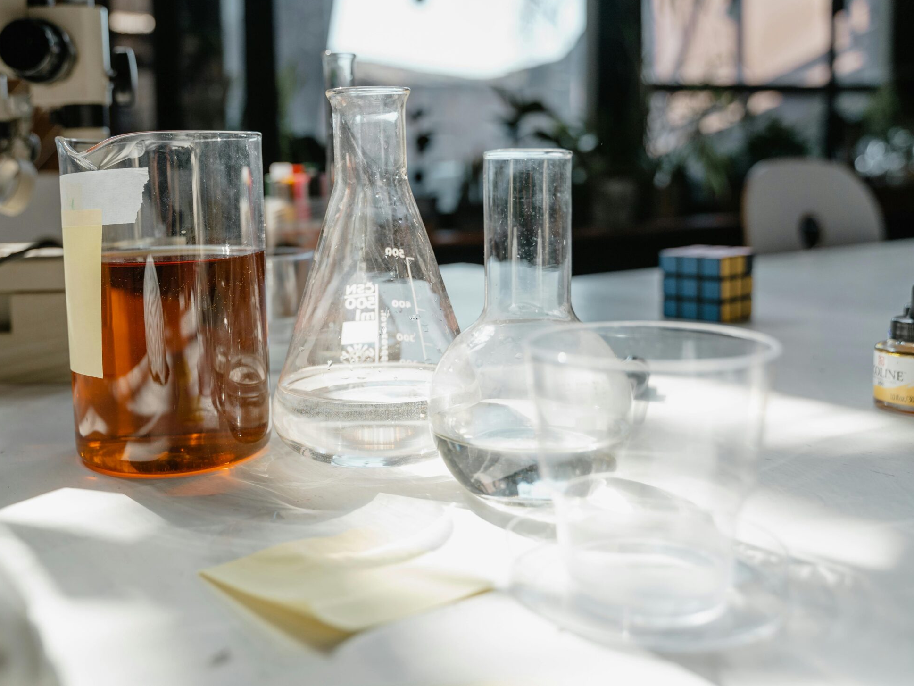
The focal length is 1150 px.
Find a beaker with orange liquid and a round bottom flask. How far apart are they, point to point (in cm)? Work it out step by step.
Beaker with orange liquid: at (165, 301), depth ≈ 49.2 cm
Round bottom flask: at (500, 335), depth ≈ 47.3 cm
Difference in the image plane ≈ 14.1 cm
Depth difference = 49.2 − 47.3 = 1.9 cm
Distance = √(difference in the image plane² + depth difference²) = √(14.1² + 1.9²) = 14.2 cm
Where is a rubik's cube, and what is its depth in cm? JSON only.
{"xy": [708, 283], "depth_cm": 85.3}
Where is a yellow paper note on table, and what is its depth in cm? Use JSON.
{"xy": [343, 582], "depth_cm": 39.6}
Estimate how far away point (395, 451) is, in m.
0.50
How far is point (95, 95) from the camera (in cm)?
67.4
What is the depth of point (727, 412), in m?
0.35
